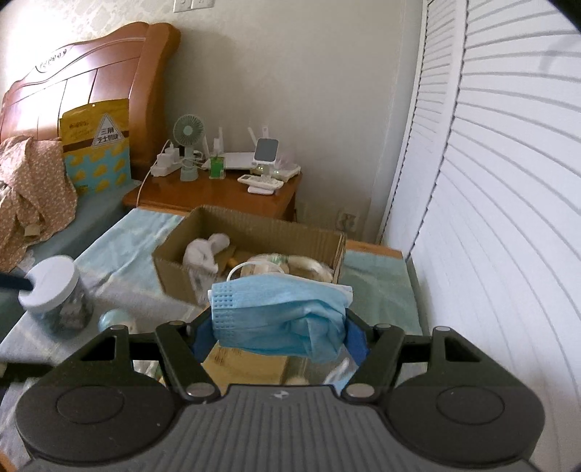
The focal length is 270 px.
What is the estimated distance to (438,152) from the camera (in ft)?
1.290

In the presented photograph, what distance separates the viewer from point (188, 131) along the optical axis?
29.69 inches

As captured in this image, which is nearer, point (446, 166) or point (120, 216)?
point (446, 166)

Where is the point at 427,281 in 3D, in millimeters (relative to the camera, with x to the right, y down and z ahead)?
(234, 52, 388)

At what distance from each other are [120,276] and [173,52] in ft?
2.818

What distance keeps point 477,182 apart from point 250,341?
1.061ft

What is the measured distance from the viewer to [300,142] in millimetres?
926

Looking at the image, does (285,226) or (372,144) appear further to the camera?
(372,144)

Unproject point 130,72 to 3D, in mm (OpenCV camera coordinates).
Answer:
(-564, -660, 732)

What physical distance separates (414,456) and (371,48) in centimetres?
99.7

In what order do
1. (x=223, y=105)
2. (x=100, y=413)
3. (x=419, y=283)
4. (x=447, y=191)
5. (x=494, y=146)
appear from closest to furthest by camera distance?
(x=100, y=413)
(x=494, y=146)
(x=447, y=191)
(x=419, y=283)
(x=223, y=105)

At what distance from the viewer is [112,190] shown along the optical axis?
78.4 centimetres

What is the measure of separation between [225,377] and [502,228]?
29.7cm

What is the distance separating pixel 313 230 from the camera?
37.9 cm

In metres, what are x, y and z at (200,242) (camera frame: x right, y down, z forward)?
(-0.114, -0.009, 0.370)

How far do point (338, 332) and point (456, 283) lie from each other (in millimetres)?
260

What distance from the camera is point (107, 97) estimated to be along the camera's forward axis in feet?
2.551

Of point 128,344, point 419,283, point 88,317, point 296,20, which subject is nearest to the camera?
point 128,344

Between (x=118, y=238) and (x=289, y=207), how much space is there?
0.564 meters

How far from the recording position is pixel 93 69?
2.454ft

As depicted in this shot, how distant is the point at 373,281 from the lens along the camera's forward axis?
1.308 feet

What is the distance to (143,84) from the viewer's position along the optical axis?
0.723m

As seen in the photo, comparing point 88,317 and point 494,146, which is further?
point 88,317
